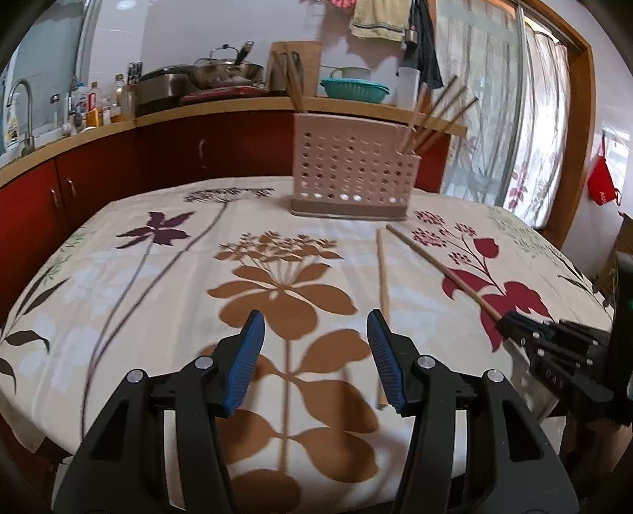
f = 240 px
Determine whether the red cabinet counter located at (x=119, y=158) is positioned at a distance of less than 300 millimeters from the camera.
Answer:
No
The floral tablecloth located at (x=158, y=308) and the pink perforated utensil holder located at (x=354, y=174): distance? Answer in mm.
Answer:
284 millimeters
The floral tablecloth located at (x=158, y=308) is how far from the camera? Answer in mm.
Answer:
181 millimeters
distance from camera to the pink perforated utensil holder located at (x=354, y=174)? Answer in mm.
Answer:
317 millimeters
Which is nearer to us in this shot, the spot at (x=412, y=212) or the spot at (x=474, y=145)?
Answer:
The spot at (x=412, y=212)
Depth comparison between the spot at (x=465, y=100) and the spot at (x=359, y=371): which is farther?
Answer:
The spot at (x=465, y=100)
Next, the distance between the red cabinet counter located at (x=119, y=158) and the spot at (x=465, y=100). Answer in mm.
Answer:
1748 millimeters
